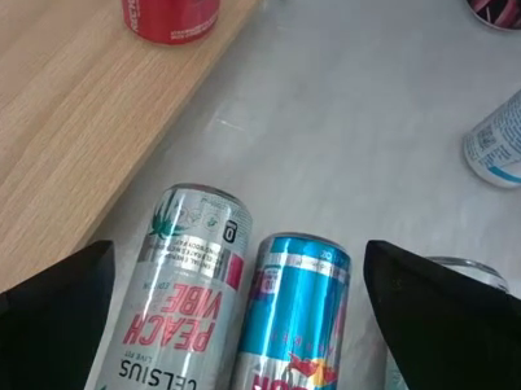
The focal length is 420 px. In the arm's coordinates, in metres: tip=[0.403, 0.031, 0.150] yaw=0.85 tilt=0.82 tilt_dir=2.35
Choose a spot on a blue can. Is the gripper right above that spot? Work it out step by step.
Blue can: at (285, 323)
Spot straight below the gripper: (205, 321)
Error right in the image ≈ 0.040 m
Error up in the image ≈ 0.000 m
Image right, in the arm's axes = (cos(yaw), sin(yaw)) = (cos(0.85), sin(0.85)) = (0.660, 0.751)
Image up, in the arm's axes = (-sin(yaw), cos(yaw)) = (-0.751, 0.660)
Move = error right × image right + error up × image up = 0.040 × (0.660, 0.751) + 0.000 × (-0.751, 0.660) = (0.026, 0.030) m
Target = tip + move = (0.403, 0.031) + (0.026, 0.030) = (0.429, 0.061) m
Distance to move = √(0.026² + 0.030²) = 0.040 m
Lined up (within 0.02 m)? 0.040 ≥ 0.02, so no
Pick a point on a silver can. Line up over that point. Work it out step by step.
Silver can: at (176, 297)
Spot straight below the gripper: (205, 321)
Error right in the image ≈ -0.014 m
Error up in the image ≈ 0.012 m
Image right, in the arm's axes = (cos(yaw), sin(yaw)) = (cos(0.85), sin(0.85)) = (0.660, 0.751)
Image up, in the arm's axes = (-sin(yaw), cos(yaw)) = (-0.751, 0.660)
Move = error right × image right + error up × image up = -0.014 × (0.660, 0.751) + 0.012 × (-0.751, 0.660) = (-0.018, -0.003) m
Target = tip + move = (0.403, 0.031) + (-0.018, -0.003) = (0.385, 0.028) m
Distance to move = √((-0.018)² + (-0.003)²) = 0.018 m
Lined up already (within 0.02 m)? 0.018 < 0.02, so yes
